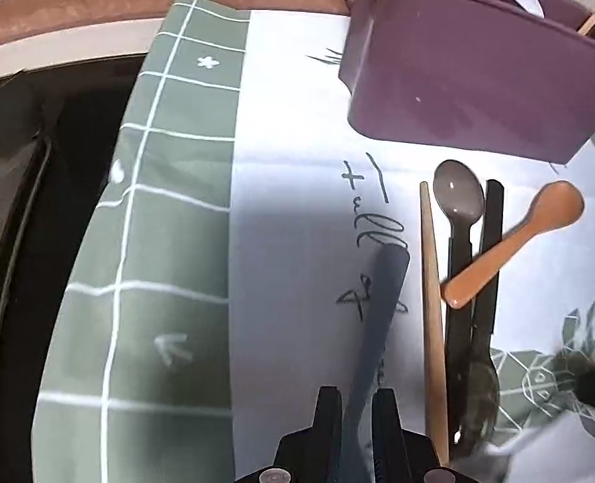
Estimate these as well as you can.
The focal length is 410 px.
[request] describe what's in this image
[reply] A black gripper is over a slate-blue utensil on a white sheet, with spoons and a wooden stick to the right, a purple bin above them and a green cloth with white grid lines on the left.
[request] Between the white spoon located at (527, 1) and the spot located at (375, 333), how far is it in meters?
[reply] 0.235 meters
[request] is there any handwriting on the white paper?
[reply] Yes, there's some handwriting.
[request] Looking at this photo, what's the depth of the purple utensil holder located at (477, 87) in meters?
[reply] 0.200 meters
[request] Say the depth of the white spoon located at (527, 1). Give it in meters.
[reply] 0.204 meters
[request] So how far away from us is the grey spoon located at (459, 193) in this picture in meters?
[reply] 0.220 meters
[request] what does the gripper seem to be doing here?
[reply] It seems to be picking up or placing a slate-blue utensil while sorting utensils on the table.
